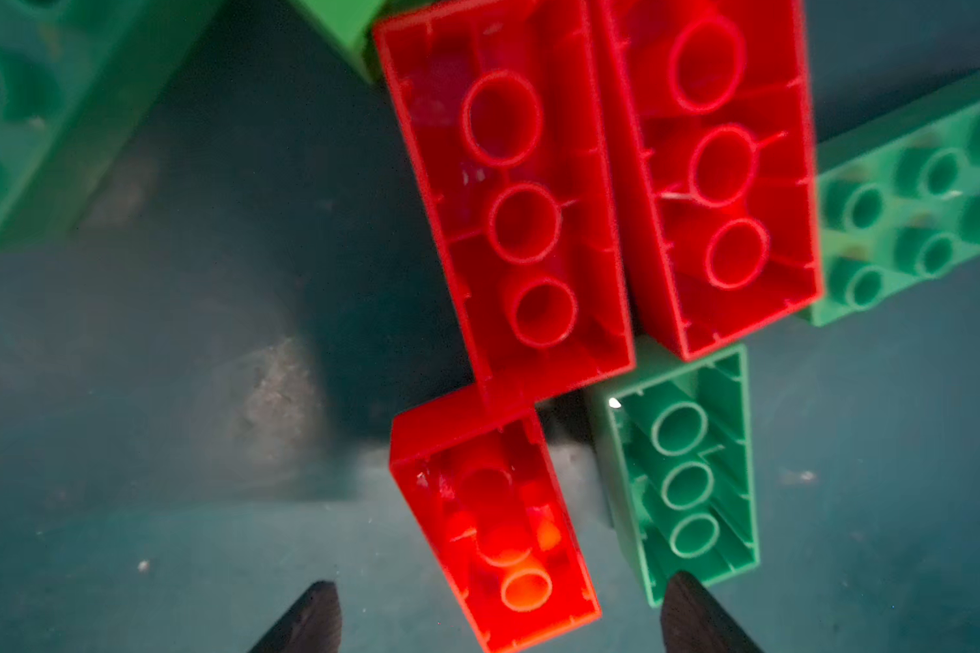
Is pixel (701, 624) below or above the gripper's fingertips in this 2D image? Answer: below
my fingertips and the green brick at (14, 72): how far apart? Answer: 112 millimeters
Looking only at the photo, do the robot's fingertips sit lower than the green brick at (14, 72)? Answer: yes
